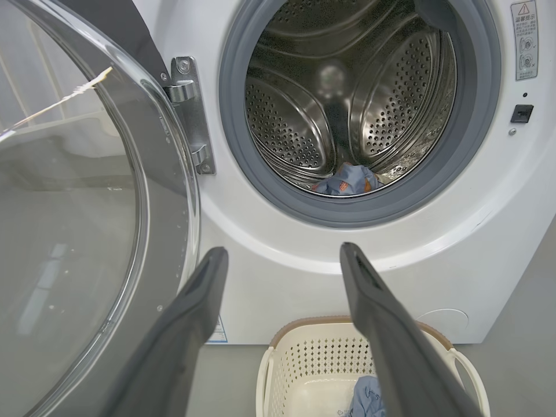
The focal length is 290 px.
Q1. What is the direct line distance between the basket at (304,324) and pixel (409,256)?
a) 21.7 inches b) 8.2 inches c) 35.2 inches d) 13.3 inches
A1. b)

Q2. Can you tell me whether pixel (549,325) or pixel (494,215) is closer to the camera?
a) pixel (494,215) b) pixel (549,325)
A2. a)

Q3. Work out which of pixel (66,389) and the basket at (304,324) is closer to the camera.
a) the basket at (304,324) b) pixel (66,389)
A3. b)

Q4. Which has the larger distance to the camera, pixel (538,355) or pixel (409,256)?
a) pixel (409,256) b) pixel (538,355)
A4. b)

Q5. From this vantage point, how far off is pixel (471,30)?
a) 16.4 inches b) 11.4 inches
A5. b)

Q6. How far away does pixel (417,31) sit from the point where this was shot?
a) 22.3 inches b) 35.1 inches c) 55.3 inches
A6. a)

